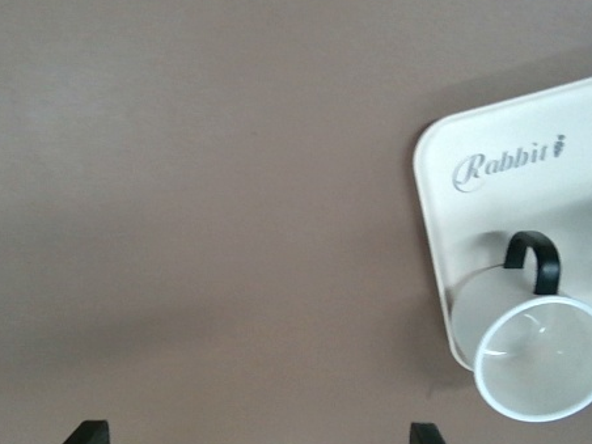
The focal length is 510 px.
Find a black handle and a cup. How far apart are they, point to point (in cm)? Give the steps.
Black handle: at (541, 245), depth ≈ 34.5 cm
Cup: at (538, 350), depth ≈ 42.4 cm
Difference in the image plane ≈ 9.4 cm
Depth difference = 42.4 - 34.5 = 7.9 cm
Straight-line distance = √(difference in the image plane² + depth difference²) = √(9.4² + 7.9²) = 12.3 cm
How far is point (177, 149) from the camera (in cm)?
39.6
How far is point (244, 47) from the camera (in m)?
0.372
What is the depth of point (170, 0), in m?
0.364
